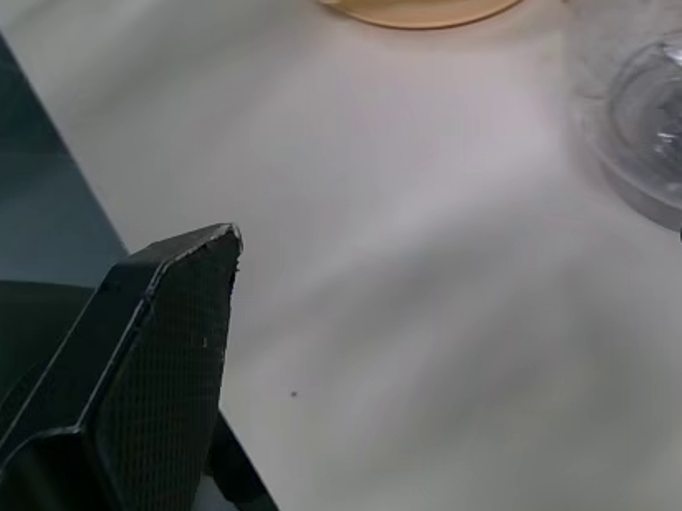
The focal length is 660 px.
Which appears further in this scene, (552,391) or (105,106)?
(105,106)

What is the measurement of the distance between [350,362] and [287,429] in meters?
0.025

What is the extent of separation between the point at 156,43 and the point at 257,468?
0.194 metres

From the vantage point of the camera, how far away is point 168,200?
0.243 meters

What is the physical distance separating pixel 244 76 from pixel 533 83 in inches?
4.58

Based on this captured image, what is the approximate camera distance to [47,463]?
2.32 inches

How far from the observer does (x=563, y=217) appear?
0.679 ft

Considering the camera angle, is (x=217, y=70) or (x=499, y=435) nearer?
(x=499, y=435)

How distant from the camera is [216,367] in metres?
0.090

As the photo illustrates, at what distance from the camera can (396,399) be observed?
0.187 meters

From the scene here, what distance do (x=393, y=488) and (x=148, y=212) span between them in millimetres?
132

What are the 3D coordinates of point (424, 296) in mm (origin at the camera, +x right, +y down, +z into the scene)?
(26, 13, 202)

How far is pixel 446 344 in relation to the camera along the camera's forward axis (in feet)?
0.630

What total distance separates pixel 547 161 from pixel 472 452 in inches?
4.04

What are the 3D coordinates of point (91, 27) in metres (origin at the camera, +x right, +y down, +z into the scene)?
(-0.115, -0.106, 0.306)

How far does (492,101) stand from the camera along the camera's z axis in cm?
23.9

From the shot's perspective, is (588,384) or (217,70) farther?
(217,70)

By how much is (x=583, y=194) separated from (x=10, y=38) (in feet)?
0.884

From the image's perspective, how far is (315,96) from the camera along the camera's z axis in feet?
0.840

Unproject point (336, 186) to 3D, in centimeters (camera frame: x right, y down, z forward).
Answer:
(-0.1, -2.5, 23.1)

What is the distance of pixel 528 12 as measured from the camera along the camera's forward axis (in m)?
0.261
